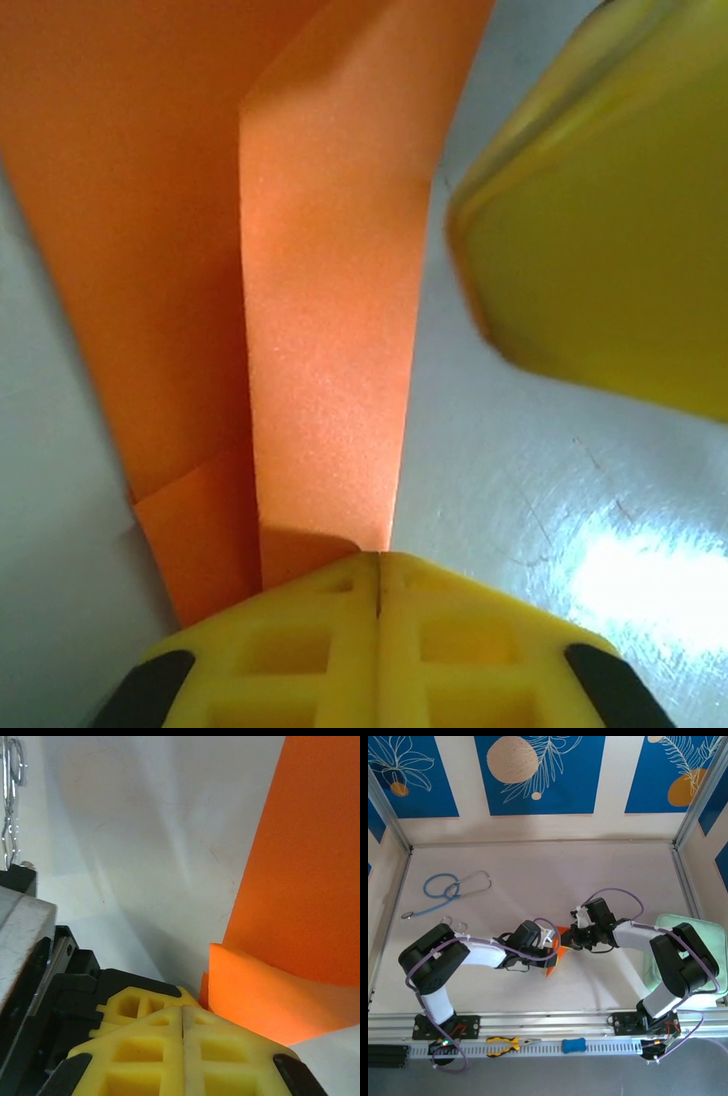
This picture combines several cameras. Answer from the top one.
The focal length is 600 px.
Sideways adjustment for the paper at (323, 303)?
0.8 centimeters to the left
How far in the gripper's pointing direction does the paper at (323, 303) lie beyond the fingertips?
1.2 centimeters
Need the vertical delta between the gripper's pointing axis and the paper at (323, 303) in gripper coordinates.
4.2 centimeters up
